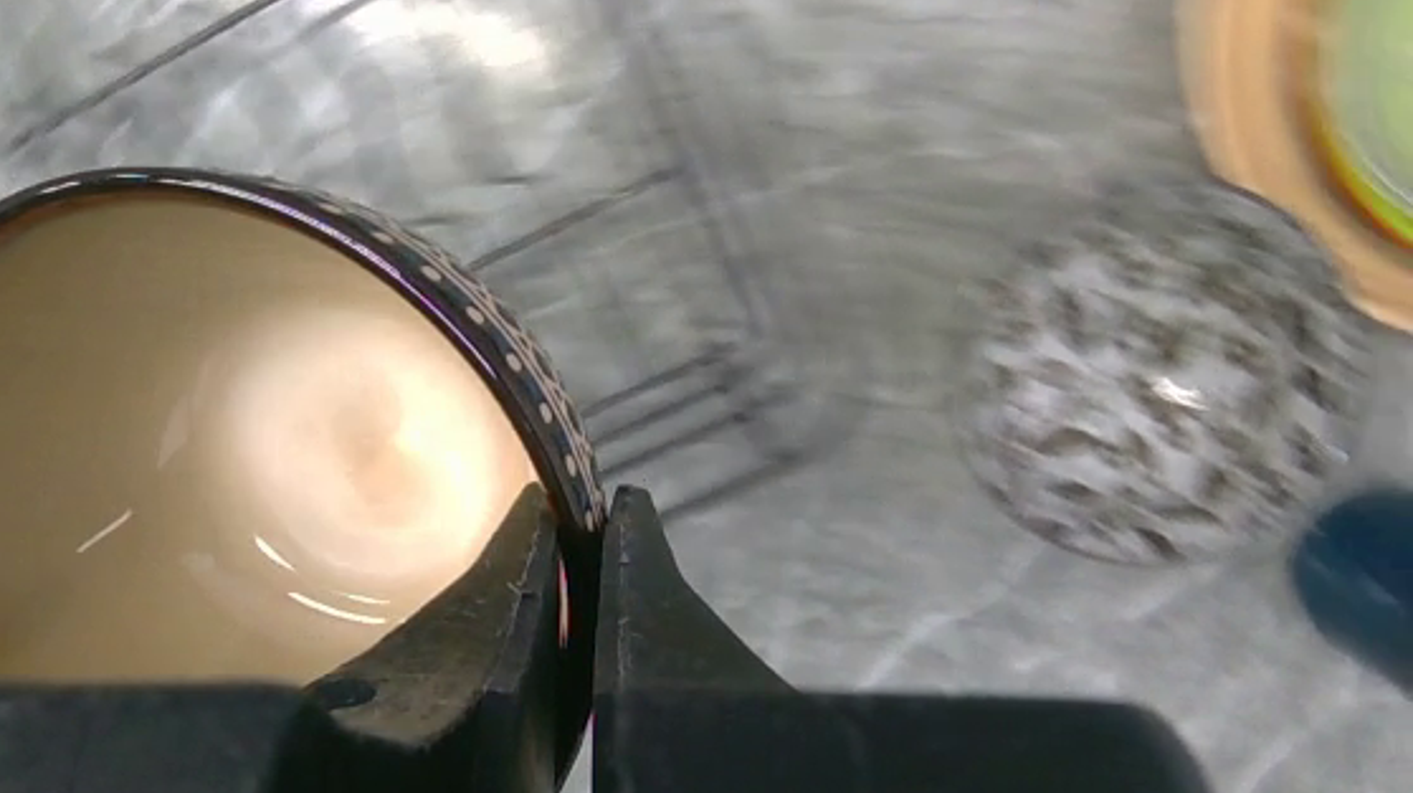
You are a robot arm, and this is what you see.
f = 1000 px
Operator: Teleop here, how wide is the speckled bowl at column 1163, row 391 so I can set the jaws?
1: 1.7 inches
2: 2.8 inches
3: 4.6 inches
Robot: 3
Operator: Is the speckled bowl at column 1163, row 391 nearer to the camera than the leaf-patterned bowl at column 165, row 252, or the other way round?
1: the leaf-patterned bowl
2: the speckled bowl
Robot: 1
